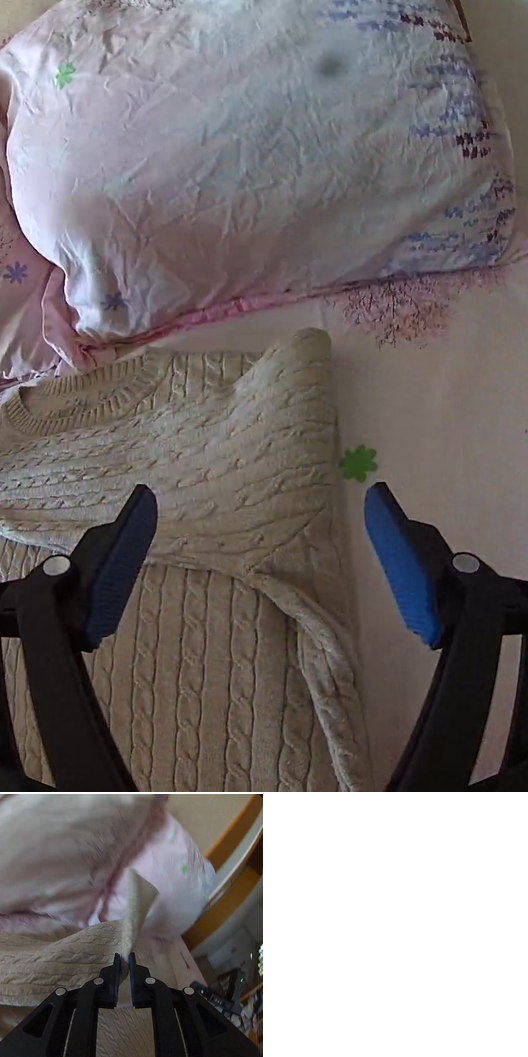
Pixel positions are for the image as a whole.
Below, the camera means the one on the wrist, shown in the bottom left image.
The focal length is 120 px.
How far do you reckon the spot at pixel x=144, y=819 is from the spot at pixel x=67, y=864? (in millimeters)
~144 mm
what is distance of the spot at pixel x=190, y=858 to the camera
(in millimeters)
~246 mm
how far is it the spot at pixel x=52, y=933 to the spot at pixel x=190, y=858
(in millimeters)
~333 mm
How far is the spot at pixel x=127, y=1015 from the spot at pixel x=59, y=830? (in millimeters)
~290 mm
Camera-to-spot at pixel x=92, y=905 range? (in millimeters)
~254 mm
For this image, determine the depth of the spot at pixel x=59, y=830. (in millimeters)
~100 mm
